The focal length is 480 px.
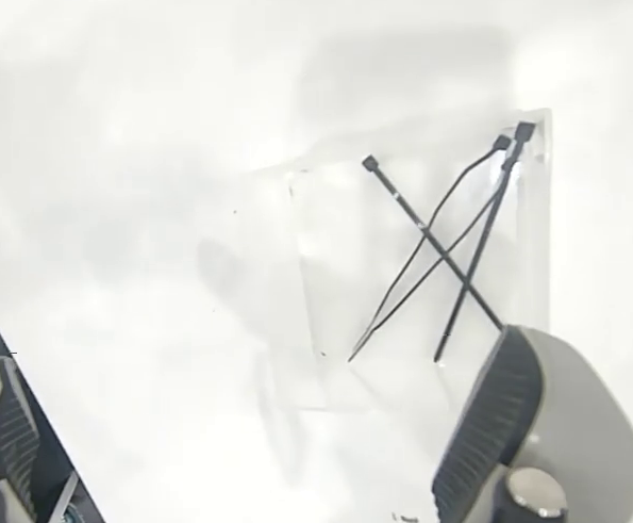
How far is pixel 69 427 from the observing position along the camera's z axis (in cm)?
27.1

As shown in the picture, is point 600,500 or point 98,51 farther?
point 98,51

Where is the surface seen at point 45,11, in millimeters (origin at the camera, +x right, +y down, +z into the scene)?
(-126, -113, 217)

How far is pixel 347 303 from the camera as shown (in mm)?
206

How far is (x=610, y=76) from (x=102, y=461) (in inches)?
11.92

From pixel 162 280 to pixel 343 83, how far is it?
4.74 inches

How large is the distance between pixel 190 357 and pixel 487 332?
0.137 meters

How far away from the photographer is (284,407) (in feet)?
0.735

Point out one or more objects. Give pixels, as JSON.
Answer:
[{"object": "clear tray", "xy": [530, 242]}]

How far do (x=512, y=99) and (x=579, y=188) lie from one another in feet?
0.120

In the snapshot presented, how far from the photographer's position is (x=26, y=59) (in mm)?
224

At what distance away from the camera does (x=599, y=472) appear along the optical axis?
82mm

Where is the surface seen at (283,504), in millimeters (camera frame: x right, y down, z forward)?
(-18, 129, 235)

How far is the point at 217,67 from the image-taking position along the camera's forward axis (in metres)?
0.202

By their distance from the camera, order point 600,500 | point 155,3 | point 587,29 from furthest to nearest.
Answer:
point 155,3 → point 587,29 → point 600,500

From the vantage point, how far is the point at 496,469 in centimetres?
8.2

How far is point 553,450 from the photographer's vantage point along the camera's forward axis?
82mm

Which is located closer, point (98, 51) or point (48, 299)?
point (98, 51)
